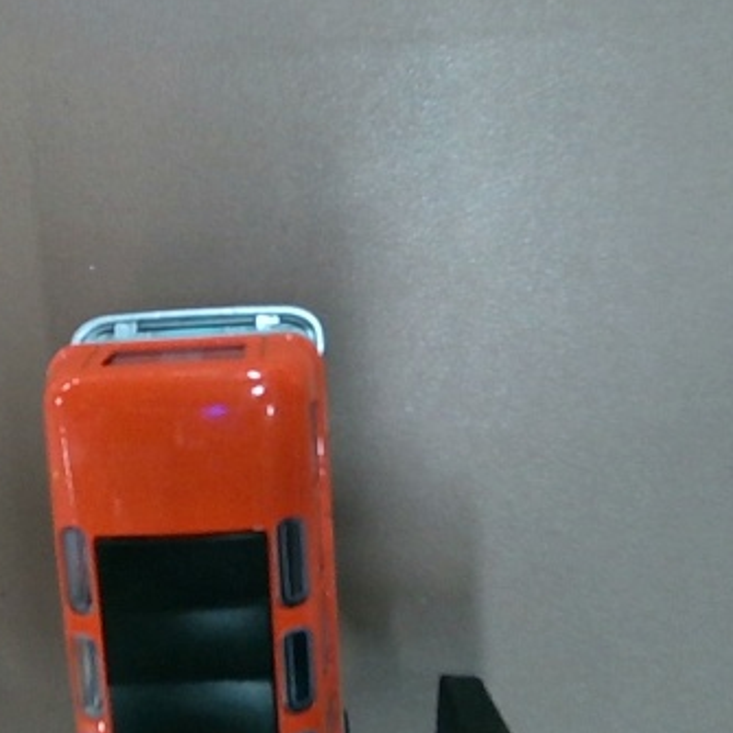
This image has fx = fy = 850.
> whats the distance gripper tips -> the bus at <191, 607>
1.8 in
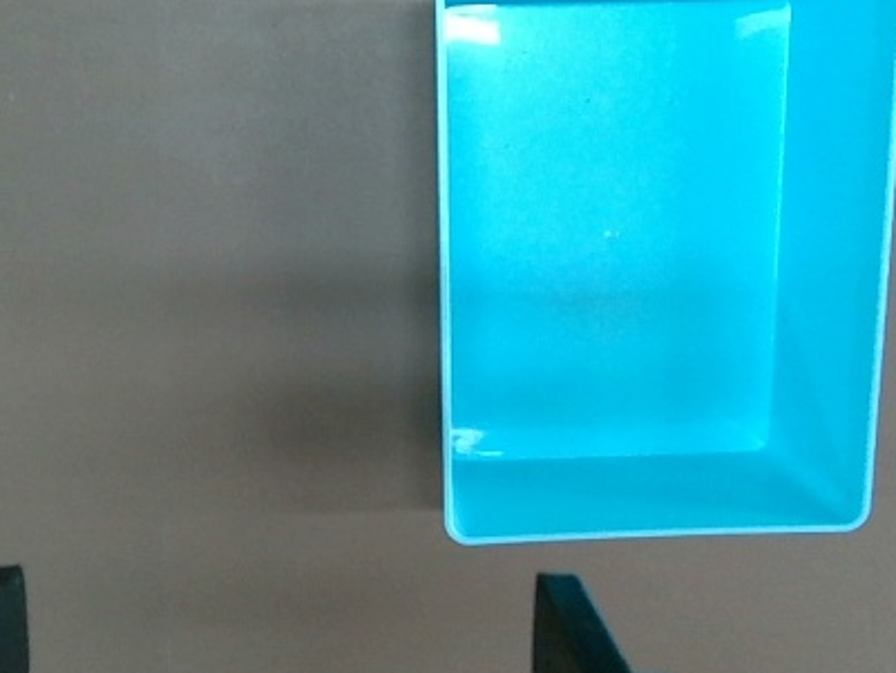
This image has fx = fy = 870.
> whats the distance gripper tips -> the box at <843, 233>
17.4 in
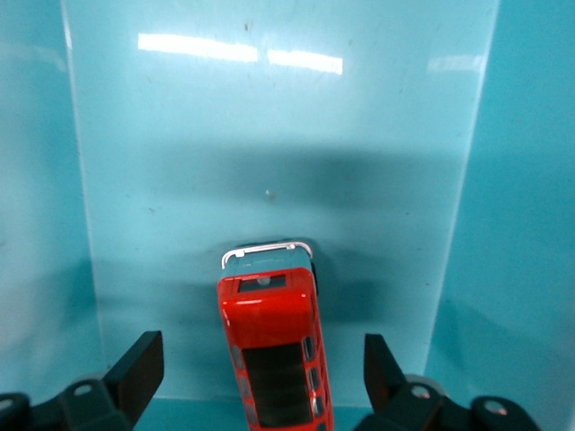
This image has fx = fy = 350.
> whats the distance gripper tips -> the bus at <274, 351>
0.2 in
